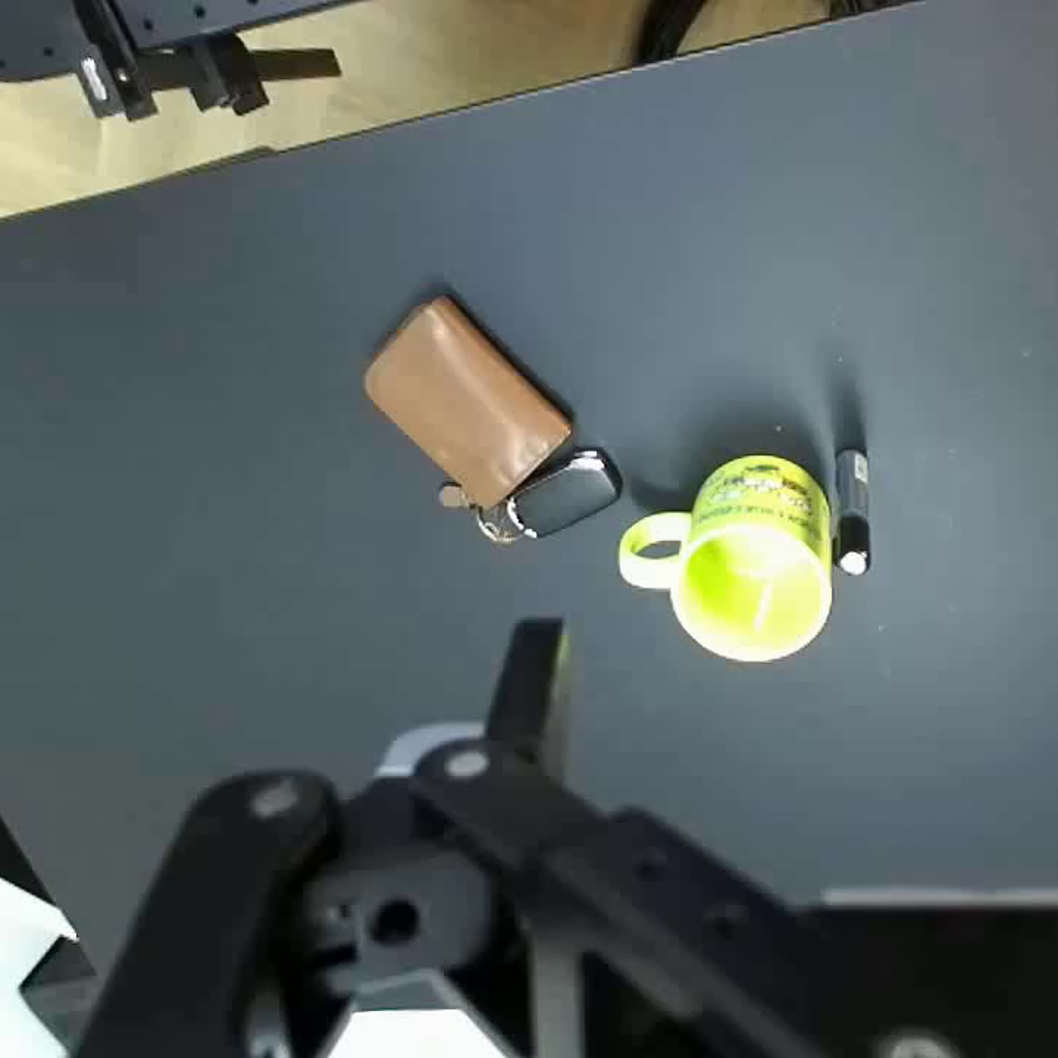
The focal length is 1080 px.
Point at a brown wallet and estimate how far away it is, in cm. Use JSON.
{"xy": [450, 387], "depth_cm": 63.2}
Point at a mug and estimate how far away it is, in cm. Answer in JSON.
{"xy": [744, 578], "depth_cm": 67.4}
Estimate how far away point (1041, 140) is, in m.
0.551
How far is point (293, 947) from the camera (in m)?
0.099
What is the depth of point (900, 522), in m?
0.661
